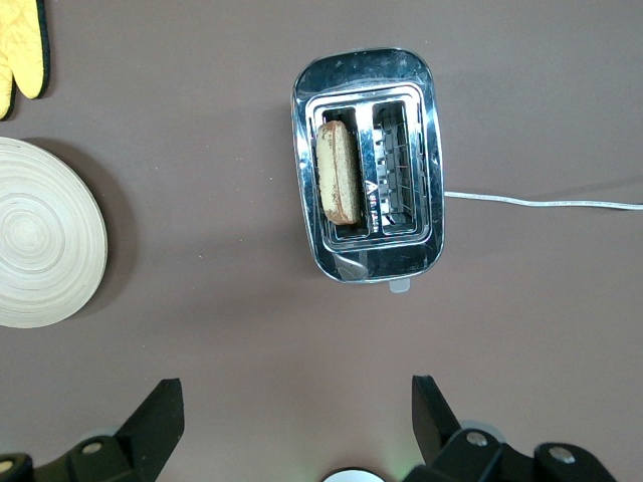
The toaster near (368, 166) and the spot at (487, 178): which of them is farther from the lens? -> spot at (487, 178)
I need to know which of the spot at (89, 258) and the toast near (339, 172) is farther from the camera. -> spot at (89, 258)
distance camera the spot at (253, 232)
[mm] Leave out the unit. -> 622
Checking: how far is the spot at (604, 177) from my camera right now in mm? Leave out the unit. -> 576
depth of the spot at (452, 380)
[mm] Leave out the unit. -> 652
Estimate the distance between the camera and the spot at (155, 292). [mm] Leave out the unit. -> 651
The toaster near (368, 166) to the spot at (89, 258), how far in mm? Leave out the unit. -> 468
